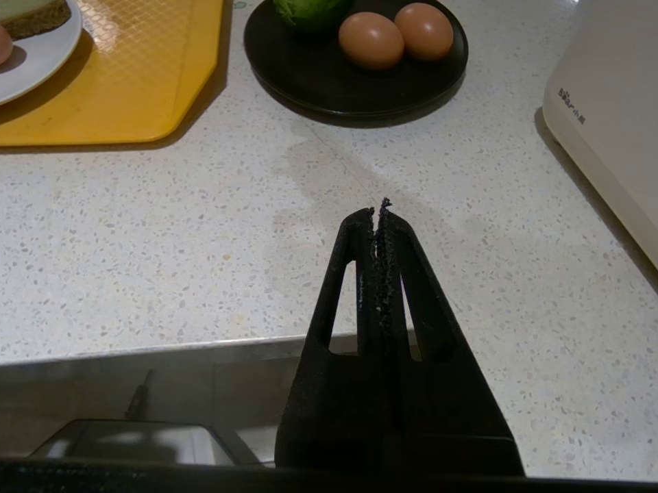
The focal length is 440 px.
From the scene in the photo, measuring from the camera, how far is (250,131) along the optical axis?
36.1 cm

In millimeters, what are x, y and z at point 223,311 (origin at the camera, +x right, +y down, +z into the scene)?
(-68, 41, 282)

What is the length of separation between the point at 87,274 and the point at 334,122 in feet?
0.72

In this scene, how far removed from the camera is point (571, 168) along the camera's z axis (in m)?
0.36

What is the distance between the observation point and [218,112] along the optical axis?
370mm

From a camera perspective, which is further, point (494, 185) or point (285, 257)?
point (494, 185)

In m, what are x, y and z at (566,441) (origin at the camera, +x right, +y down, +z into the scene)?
(0.138, 0.113, 0.253)

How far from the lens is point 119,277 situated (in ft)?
0.95

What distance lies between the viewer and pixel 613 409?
0.26 metres

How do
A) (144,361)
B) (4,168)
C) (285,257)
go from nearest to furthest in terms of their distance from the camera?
1. (144,361)
2. (285,257)
3. (4,168)

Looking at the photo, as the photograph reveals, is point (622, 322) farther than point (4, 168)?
No

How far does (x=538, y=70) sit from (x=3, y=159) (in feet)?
1.52

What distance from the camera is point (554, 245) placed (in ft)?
1.05

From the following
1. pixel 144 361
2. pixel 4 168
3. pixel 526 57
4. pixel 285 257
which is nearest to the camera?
pixel 144 361

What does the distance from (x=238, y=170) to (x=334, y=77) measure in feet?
0.42

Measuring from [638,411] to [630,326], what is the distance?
56 mm

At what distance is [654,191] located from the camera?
0.28 metres

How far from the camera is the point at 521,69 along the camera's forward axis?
416 millimetres

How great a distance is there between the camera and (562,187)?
348mm

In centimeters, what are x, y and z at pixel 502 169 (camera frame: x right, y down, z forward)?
(13.9, -6.2, 35.3)

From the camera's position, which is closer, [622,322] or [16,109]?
[622,322]

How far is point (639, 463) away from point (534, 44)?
0.38 meters

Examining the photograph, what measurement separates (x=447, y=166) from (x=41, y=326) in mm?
306
